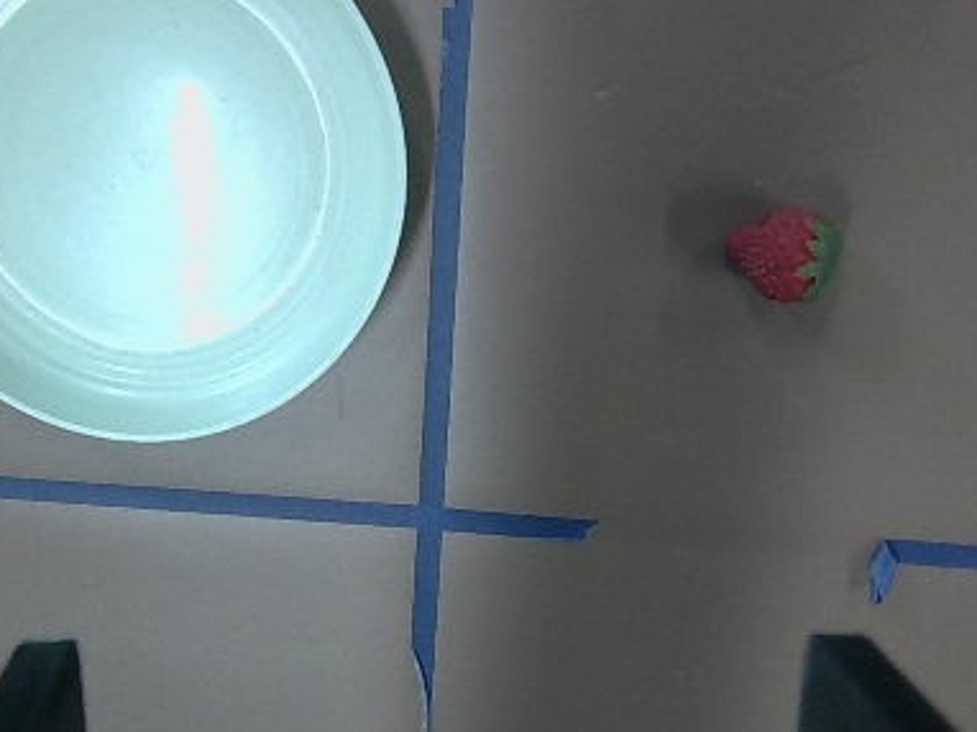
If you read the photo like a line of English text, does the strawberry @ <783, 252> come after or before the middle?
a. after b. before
a. after
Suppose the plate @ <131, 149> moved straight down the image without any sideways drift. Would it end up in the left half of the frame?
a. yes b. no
a. yes
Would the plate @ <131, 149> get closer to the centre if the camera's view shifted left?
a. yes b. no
a. yes
